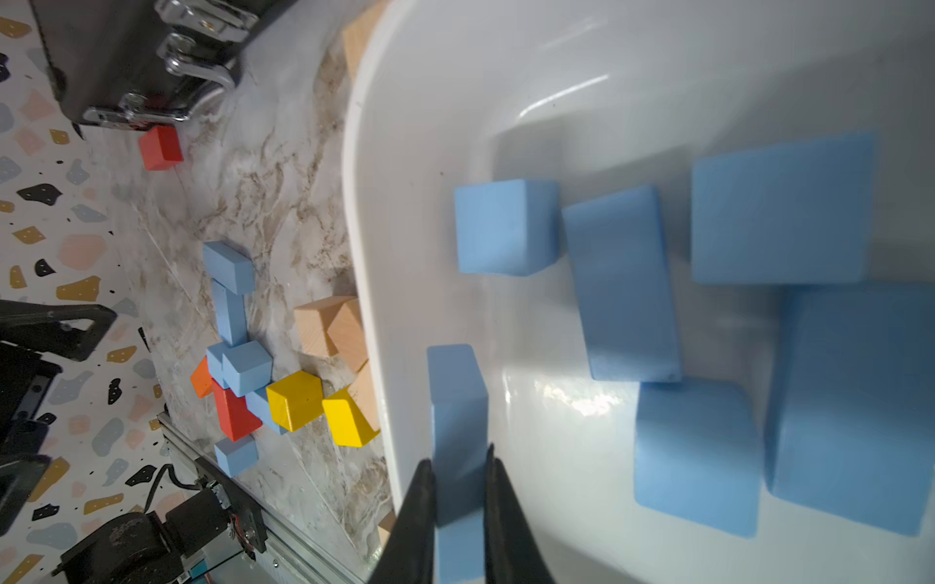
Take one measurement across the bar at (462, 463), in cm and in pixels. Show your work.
Real size ≈ 1.4 cm
Edges: (431, 465), (486, 463)
Size in pixels = sqrt((486 - 431)^2 + (465 - 463)^2) = 55 px
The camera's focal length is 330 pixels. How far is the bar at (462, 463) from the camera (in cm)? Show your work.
Depth = focal length * real size / size in pixels = 330 * 1.4 / 55 = 8.4 cm
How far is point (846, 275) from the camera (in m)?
0.071
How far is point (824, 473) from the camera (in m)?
0.090
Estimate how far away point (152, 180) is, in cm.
37.9
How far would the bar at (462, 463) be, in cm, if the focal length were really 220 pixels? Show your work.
Depth = focal length * real size / size in pixels = 220 * 1.4 / 55 = 5.6 cm
